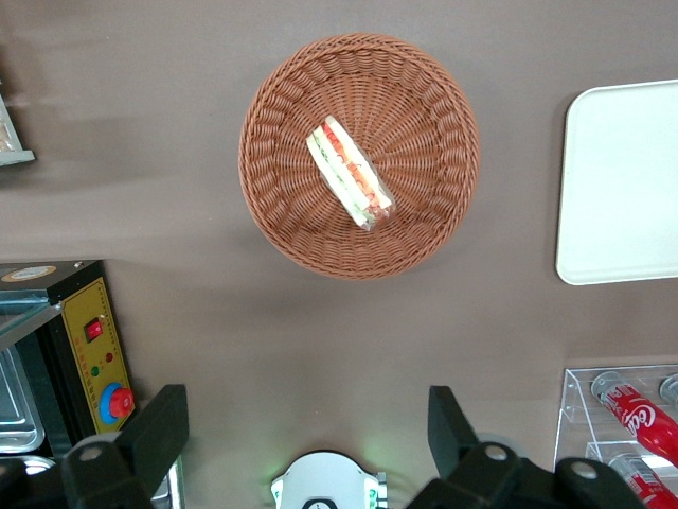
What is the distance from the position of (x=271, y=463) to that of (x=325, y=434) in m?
0.12

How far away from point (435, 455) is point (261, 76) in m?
0.51

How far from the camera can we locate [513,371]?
0.65 m

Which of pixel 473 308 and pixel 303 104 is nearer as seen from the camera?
pixel 303 104

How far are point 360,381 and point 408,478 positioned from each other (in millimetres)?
220

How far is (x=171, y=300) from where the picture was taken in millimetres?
623

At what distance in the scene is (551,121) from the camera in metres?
0.53

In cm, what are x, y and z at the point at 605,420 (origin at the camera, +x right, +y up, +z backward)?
(43.3, -26.4, -67.1)

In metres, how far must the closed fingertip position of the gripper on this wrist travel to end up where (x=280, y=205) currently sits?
0.41

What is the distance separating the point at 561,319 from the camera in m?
0.62

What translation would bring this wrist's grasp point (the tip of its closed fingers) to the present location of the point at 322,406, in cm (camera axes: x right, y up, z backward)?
(-2.0, -18.9, -51.4)

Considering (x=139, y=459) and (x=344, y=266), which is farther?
(x=344, y=266)

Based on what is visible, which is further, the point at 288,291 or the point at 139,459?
the point at 288,291

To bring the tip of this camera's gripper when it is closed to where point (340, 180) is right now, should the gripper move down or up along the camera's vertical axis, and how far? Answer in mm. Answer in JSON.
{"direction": "up", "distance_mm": 142}

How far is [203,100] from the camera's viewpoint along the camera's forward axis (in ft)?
1.74

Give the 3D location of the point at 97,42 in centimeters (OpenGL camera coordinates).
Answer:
(-30.6, 27.2, -51.2)

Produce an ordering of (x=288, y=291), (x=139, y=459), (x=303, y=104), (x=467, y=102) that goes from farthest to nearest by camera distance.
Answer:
(x=288, y=291), (x=303, y=104), (x=467, y=102), (x=139, y=459)

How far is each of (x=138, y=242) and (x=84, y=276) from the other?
0.08 metres

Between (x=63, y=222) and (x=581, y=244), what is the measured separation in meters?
0.74

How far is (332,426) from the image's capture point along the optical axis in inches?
27.19

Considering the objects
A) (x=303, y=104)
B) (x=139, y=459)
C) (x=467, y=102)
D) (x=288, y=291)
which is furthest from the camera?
(x=288, y=291)

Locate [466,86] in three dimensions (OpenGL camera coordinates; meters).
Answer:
(0.158, 0.220, -0.518)

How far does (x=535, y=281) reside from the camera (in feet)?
1.97

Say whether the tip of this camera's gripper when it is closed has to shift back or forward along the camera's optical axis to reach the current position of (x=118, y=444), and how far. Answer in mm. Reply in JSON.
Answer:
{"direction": "back", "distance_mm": 51}

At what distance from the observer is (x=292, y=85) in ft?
1.61

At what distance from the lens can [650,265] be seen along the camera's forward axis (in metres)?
0.59

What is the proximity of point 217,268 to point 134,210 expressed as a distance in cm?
14.1
